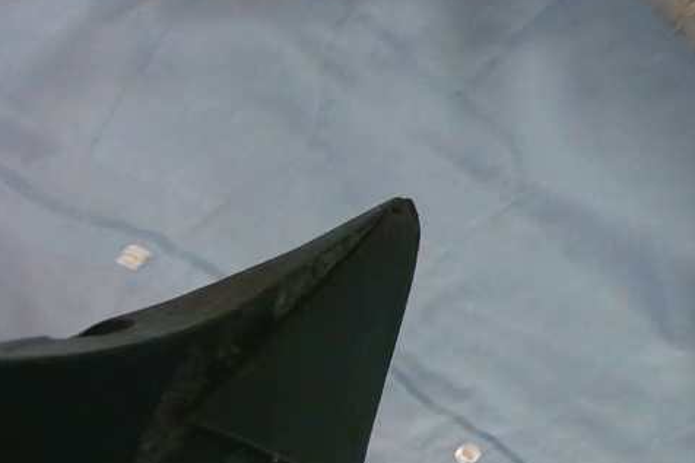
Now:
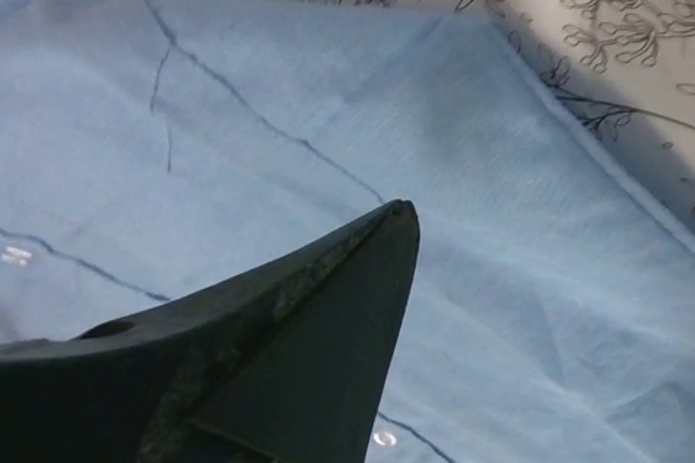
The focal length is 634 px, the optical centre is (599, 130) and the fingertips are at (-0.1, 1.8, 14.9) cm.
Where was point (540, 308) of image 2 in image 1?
[651, 263]
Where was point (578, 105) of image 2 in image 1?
[692, 58]
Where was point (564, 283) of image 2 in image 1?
[674, 236]
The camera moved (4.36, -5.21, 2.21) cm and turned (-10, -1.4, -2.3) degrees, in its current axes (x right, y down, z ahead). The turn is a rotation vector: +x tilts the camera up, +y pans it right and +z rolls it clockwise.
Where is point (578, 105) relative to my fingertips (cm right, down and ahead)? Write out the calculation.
Same point in image 1: (692, 58)
Lens distortion: small
With the camera's turn undone = (692, 58) rotated by (10, 1.4, 2.3) degrees = (717, -54)
Shift in y = -54 - 105 = -159 px
Pixels from centre = -54 - 130 = -184 px
Depth = (focal length × move down - pixels from centre × move ahead) / shift = (634 × (-5.21) - (-184) × 2.21) / (-159) = (-3303.14 - (-406.64)) / (-159) = -2896.5 / (-159) = 18.2 cm
Right of the camera = (x - centre x) × depth / focal length = (578 - 599) × 18.2 / 634 = -0.6 cm
Down from the camera = (y - centre y) × depth / focal length = (105 - 130) × 18.2 / 634 = -0.7 cm
Offset = (right, down, depth) - fingertips = (-0.6, -0.7, 18.2) - (-0.1, 1.8, 14.9) = (-0.5, -2.5, 3.3) cm
Between the fingers? no
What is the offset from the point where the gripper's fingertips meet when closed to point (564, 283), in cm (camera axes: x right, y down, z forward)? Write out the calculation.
Same point in image 1: (674, 236)
Lens distortion: small
With the camera's turn undone = (674, 236) rotated by (10, 1.4, 2.3) degrees = (687, 128)
Shift in y = 128 - 283 = -155 px
Pixels from centre = 128 - 130 = -2 px
Depth = (focal length × move down - pixels from centre × move ahead) / shift = (634 × (-5.21) - (-2) × 2.21) / (-155) = (-3303.14 - (-4.42)) / (-155) = -3298.72 / (-155) = 21.3 cm
Right of the camera = (x - centre x) × depth / focal length = (564 - 599) × 21.3 / 634 = -1.2 cm
Down from the camera = (y - centre y) × depth / focal length = (283 - 130) × 21.3 / 634 = 5.1 cm
Offset = (right, down, depth) - fingertips = (-1.2, 5.1, 21.3) - (-0.1, 1.8, 14.9) = (-1.1, 3.3, 6.4) cm
Between the fingers? no
